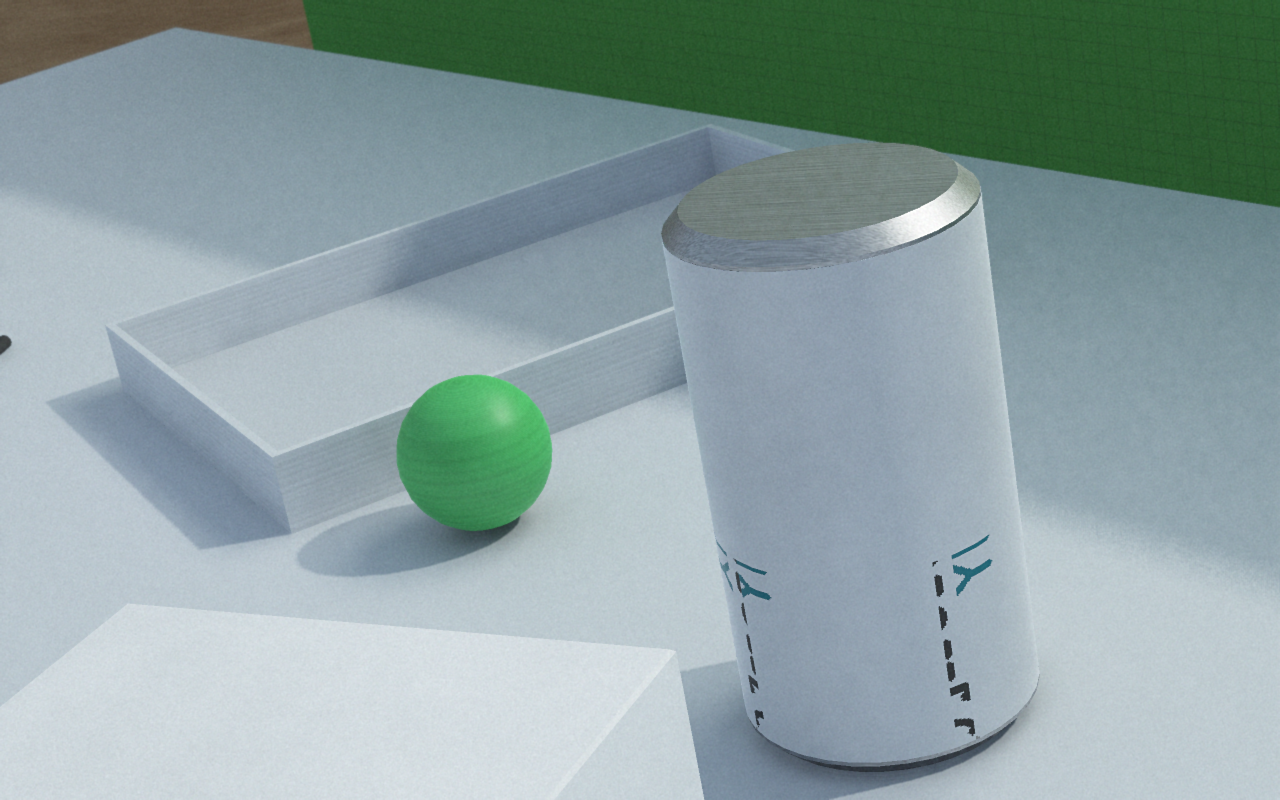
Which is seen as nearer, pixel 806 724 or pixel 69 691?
pixel 69 691

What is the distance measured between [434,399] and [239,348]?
0.20m

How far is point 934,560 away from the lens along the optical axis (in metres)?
0.48

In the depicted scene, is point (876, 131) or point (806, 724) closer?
point (806, 724)

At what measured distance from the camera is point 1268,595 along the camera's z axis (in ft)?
1.77

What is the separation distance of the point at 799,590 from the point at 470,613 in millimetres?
142

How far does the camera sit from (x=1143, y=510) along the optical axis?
588 millimetres

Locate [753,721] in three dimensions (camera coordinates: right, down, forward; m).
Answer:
(0.025, 0.071, 0.514)

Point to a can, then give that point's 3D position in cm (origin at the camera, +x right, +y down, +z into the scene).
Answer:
(857, 451), at (4.3, 1.0, 46.4)

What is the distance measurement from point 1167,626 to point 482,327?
1.031ft

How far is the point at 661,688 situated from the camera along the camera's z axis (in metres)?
0.41

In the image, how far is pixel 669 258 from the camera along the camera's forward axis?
474mm

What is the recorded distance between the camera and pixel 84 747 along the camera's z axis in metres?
0.41

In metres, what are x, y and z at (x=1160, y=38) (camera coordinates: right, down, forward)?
(0.201, -0.139, 0.899)

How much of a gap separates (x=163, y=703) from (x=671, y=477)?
25.2 centimetres

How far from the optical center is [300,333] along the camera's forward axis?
81.0cm

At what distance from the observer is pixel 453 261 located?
843 mm

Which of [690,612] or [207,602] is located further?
[207,602]
